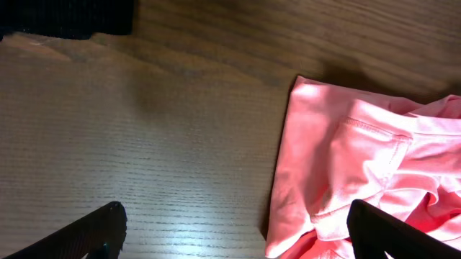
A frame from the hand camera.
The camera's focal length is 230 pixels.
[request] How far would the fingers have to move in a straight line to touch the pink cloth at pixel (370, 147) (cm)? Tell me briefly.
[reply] Something like 12.9 centimetres.
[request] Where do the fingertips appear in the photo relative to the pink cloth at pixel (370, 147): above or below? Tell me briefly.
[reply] In the photo, the fingertips are below the pink cloth at pixel (370, 147).
